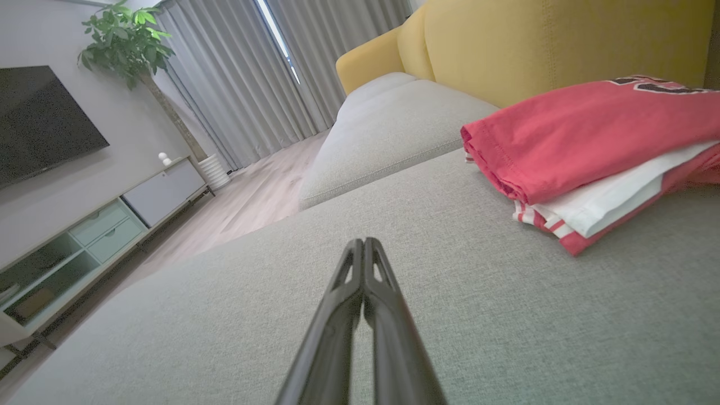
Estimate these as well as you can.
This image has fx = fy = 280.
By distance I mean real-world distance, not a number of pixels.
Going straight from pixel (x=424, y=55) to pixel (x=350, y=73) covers 124 cm.
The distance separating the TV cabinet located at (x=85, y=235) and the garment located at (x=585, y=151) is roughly 246 cm.
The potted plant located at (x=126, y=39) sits 238 cm from the camera.
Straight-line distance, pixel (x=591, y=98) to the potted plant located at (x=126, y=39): 351 cm.
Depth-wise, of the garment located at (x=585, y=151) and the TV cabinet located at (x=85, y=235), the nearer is the garment.
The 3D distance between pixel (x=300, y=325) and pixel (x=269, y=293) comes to 7 cm.
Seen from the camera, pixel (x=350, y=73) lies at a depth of 252 cm.
